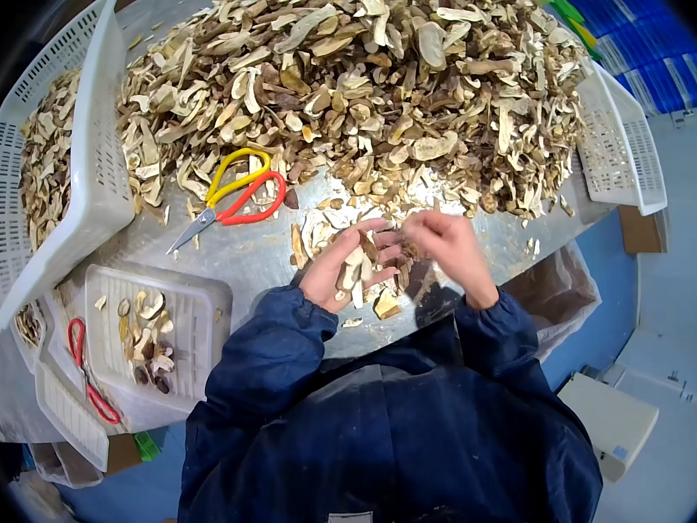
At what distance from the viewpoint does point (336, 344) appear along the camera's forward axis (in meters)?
0.391

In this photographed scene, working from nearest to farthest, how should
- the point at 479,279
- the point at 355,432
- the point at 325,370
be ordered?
the point at 355,432
the point at 479,279
the point at 325,370

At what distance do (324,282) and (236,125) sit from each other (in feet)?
0.751

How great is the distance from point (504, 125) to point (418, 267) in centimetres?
25.8

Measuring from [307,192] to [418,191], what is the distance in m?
0.171

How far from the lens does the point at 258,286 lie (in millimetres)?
365

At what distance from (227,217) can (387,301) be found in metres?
0.263

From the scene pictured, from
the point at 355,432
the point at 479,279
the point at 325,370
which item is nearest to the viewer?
the point at 355,432

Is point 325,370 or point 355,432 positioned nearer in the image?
point 355,432

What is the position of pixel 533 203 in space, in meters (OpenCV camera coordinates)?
(0.358, -0.120, 0.424)

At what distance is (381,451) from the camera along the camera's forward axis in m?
0.182

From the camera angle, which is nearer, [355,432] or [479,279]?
[355,432]

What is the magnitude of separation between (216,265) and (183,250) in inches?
2.37

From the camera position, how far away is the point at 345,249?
1.039 feet

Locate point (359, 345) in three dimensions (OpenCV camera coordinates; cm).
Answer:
(1.6, 12.8, 39.5)

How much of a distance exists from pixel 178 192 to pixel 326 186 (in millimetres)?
230

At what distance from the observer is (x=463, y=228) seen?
28.4 centimetres

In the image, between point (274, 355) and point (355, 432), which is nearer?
point (355, 432)

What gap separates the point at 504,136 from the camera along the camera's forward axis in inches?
12.01

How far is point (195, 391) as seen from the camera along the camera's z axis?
34.9 cm

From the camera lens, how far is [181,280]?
34.3 cm

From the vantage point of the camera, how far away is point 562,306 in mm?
684

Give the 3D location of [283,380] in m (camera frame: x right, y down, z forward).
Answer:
(-0.085, 0.152, 0.314)
